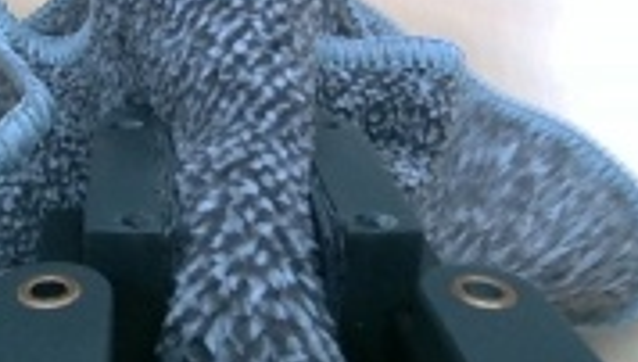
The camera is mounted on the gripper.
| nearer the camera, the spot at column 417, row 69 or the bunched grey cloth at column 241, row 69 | bunched grey cloth at column 241, row 69 |
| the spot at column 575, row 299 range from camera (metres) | 0.156 |
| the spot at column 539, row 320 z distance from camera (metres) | 0.074 |
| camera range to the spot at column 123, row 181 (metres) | 0.081 |
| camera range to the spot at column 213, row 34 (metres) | 0.090 |
